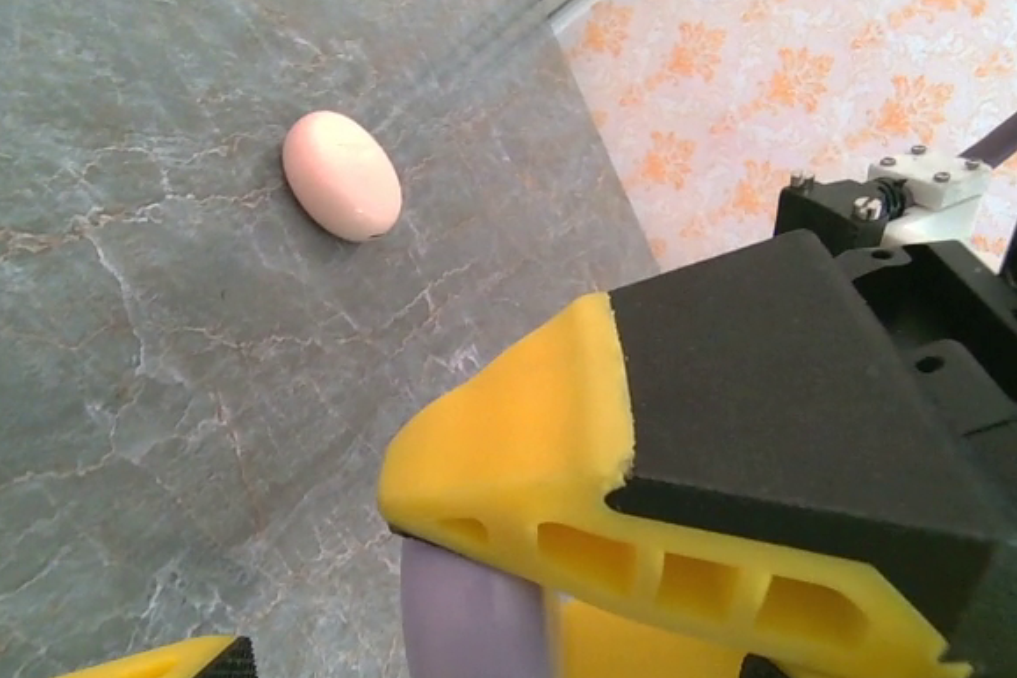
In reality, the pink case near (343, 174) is five centimetres wide.
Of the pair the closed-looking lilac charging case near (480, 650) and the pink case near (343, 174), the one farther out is the pink case.
